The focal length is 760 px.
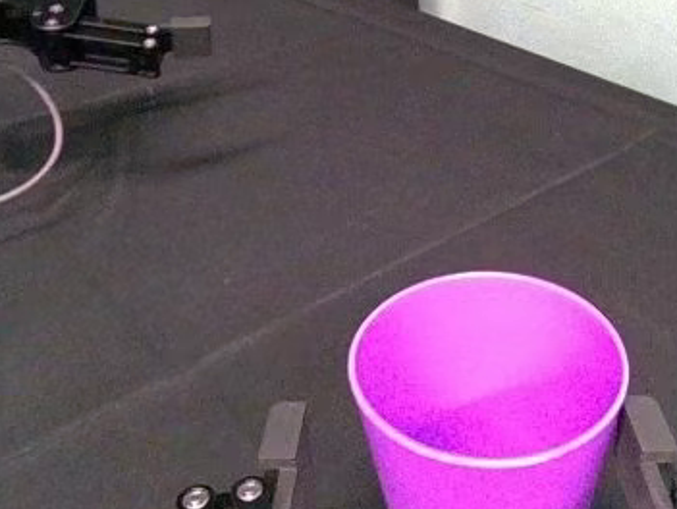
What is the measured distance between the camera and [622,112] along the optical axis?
1.496 ft

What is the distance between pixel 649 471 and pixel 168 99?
1.453 feet

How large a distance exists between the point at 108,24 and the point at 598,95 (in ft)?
0.99

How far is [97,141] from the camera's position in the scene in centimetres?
47.5

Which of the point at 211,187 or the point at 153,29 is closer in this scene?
the point at 153,29

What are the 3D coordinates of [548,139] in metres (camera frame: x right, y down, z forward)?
(0.124, -0.068, 0.437)

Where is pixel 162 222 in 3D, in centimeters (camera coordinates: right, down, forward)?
(-8.8, -1.7, 39.3)

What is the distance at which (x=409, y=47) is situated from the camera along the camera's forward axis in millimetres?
577

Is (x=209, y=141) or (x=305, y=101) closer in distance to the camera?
(x=209, y=141)

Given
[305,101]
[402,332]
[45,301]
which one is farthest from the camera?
[305,101]

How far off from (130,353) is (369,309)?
0.10 meters

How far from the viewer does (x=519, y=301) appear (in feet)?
0.67

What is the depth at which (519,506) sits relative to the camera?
16.2 cm

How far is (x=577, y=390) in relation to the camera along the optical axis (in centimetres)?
19.9

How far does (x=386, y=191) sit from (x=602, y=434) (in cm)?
25.6

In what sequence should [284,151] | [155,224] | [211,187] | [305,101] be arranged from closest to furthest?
[155,224], [211,187], [284,151], [305,101]

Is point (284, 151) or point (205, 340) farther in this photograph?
point (284, 151)

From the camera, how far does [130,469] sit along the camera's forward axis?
10.45 inches

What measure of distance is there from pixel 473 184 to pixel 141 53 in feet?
0.59

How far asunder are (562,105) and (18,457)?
35.9cm

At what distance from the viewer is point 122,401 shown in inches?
11.48

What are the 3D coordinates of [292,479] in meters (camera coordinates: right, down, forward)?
(-0.008, 0.042, 0.150)

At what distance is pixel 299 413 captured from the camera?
16.8 centimetres
